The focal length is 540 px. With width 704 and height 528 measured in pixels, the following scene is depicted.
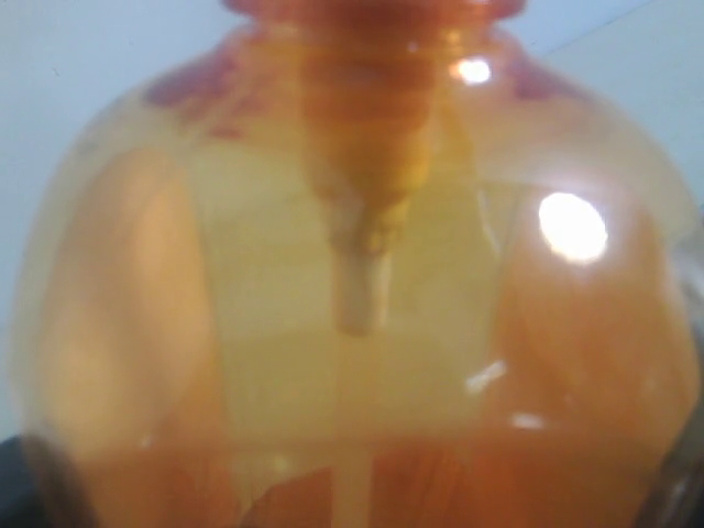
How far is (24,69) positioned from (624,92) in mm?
454

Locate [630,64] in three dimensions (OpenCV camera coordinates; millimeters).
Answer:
(230, -143, 448)

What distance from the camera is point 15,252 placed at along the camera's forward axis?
1.564ft

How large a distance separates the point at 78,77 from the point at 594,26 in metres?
0.45

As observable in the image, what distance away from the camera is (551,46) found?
505 millimetres

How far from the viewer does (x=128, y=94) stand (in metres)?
0.44

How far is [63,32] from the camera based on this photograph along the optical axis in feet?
1.31

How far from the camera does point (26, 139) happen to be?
0.44m

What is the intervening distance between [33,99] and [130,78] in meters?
0.07

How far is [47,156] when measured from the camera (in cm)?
44.7

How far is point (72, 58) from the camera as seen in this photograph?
412mm

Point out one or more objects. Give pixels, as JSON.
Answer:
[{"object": "translucent bottle", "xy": [352, 331]}]

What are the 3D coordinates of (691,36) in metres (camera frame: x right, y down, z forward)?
(0.278, -0.165, 0.444)

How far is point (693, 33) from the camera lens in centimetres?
44.7

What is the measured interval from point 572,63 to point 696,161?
0.19 m
